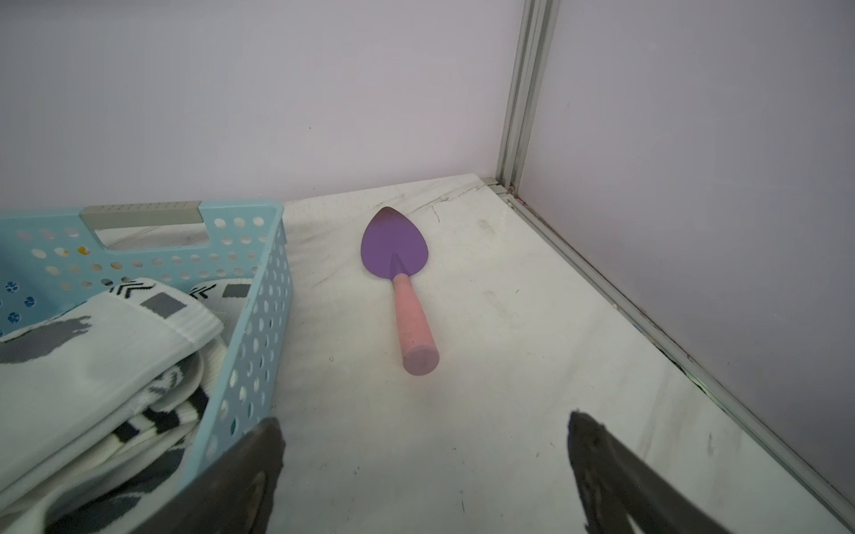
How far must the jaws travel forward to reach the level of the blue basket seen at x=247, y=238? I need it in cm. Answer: The forward offset of the blue basket seen at x=247, y=238 from the gripper's fingertips along the approach axis is 17 cm.
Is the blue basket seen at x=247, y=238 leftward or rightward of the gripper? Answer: Relative to the gripper, the blue basket seen at x=247, y=238 is on the left.
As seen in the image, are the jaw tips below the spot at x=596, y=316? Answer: Yes.
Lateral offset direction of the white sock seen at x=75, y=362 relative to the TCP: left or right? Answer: To bring the tool in line with the white sock seen at x=75, y=362, nudge it left.
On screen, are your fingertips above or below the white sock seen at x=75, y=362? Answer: The fingertips appear below the white sock seen at x=75, y=362 in the photo.
